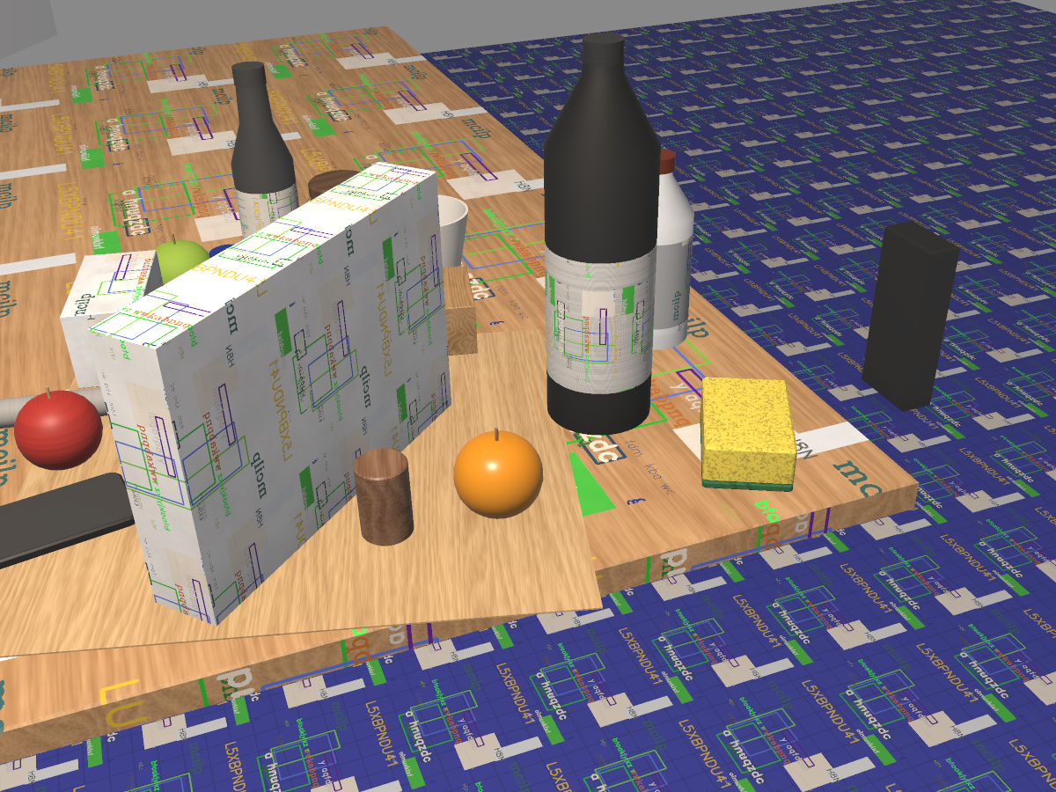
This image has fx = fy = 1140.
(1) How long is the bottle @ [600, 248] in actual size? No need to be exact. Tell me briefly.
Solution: Probably 32 cm.
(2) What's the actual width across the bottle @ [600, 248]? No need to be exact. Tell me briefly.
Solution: Roughly 9 cm.
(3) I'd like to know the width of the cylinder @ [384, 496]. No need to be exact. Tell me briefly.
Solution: Maybe 4 cm.
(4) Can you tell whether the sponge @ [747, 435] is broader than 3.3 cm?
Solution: yes
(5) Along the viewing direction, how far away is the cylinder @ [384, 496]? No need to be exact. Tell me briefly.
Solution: 80 cm, roughly.
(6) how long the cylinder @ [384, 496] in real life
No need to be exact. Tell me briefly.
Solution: Around 7 cm, longest side.
